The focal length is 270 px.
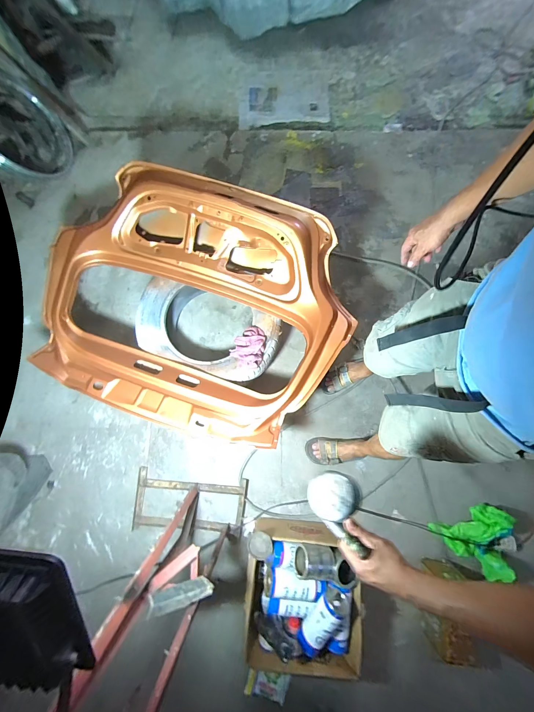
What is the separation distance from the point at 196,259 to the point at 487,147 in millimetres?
1684

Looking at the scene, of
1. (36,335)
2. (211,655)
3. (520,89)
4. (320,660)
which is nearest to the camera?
(320,660)

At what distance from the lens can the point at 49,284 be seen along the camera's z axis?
1.04 metres

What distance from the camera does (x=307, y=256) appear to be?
0.99 m

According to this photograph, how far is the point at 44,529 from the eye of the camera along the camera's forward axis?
3.781ft

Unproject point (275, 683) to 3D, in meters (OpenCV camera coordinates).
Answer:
(0.033, 1.268, 1.059)

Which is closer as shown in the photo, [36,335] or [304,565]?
[304,565]

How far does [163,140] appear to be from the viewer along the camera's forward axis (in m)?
1.47

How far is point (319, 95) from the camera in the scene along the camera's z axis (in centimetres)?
167.3

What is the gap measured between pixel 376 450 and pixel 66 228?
1441 mm

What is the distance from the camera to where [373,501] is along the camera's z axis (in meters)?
1.17

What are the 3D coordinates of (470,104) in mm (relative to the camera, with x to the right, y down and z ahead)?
(1214, -1498, 1630)

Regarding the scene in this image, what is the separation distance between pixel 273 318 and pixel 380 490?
2.857 feet

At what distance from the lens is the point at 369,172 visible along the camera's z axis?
147.3 cm

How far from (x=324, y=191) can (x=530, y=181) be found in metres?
1.23

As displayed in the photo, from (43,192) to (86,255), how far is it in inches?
33.78

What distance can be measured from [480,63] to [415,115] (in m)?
0.54

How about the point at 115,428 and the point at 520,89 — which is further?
the point at 520,89

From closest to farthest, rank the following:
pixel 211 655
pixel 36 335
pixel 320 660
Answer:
pixel 320 660 < pixel 211 655 < pixel 36 335

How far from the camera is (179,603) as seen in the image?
2.419 ft

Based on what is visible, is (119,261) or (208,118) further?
(208,118)

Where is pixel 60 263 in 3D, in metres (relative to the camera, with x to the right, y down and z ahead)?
(-0.782, -0.349, 1.035)

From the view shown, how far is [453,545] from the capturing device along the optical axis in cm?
110.1
